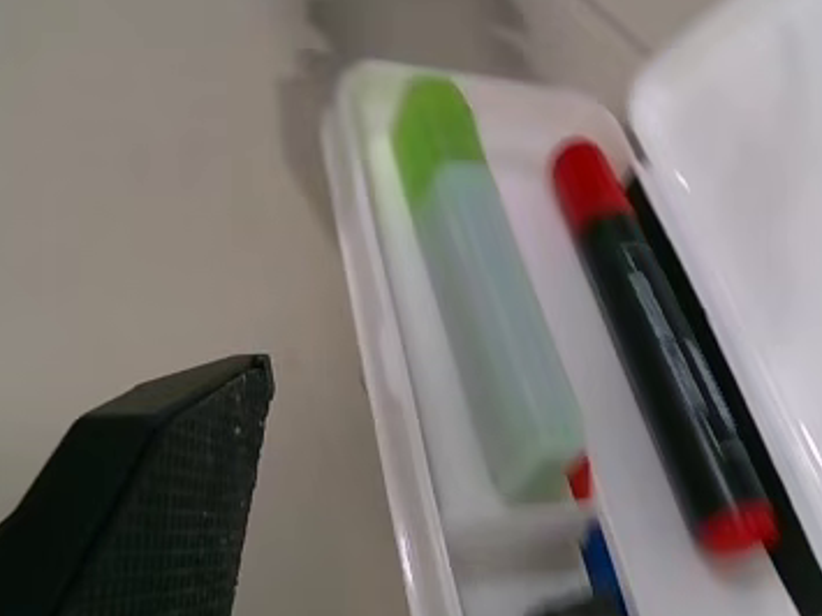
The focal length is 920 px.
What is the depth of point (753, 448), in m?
0.212
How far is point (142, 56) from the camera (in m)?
0.245
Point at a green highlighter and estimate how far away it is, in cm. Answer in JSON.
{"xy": [519, 399], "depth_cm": 19.1}
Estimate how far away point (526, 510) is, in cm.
19.2
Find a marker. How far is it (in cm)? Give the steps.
Pixel: (712, 471)
Edge pixels: (624, 365), (692, 336)
Size in pixels = sqrt((692 - 624)^2 + (365 - 336)^2) = 74 px
Actual size: about 1.7 cm
Depth = focal length * actual size / size in pixels = 920 * 1.7 / 74 = 21.1 cm
